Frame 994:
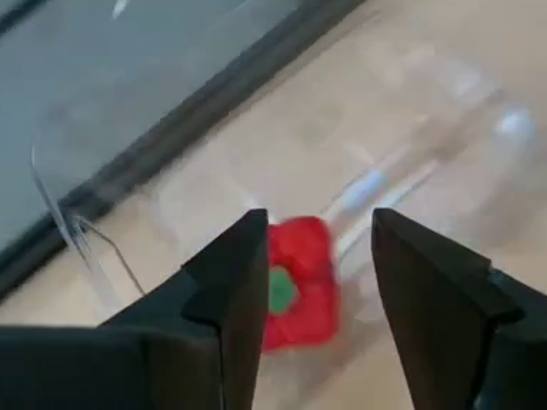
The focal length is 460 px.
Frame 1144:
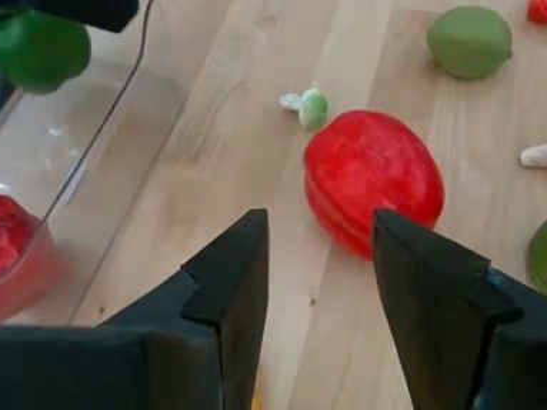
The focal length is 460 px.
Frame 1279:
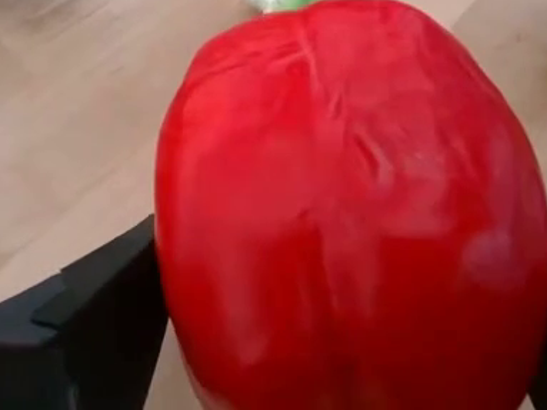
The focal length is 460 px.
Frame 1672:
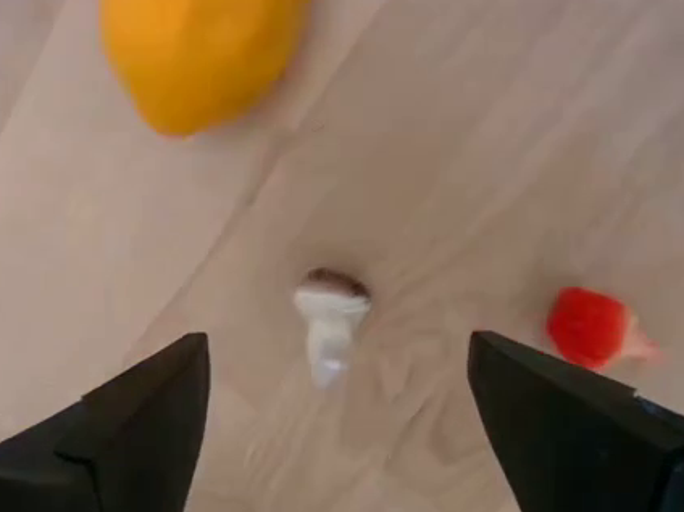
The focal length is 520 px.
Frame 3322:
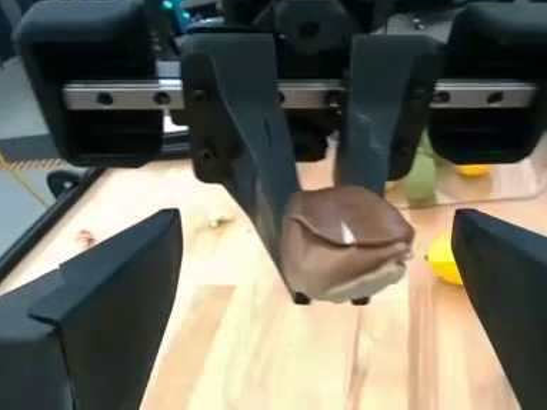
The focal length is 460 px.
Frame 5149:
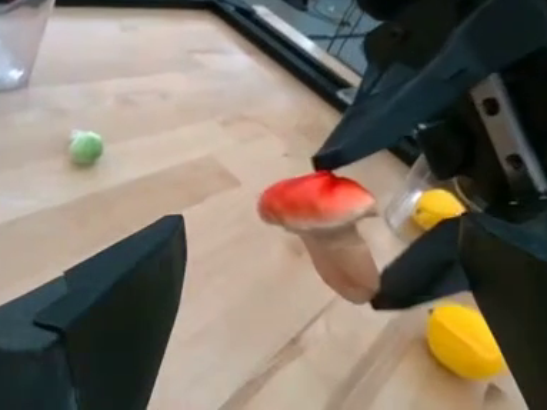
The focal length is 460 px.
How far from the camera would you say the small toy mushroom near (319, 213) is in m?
0.098 m
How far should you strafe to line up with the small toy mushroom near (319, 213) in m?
left 0.001 m
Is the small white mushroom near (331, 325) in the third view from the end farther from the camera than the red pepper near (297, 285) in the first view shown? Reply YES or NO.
NO
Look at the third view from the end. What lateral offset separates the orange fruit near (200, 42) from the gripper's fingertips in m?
left 0.032 m
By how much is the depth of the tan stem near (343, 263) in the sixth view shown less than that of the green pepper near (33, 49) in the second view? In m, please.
0.197 m
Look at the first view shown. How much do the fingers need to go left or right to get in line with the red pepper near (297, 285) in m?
left 0.001 m
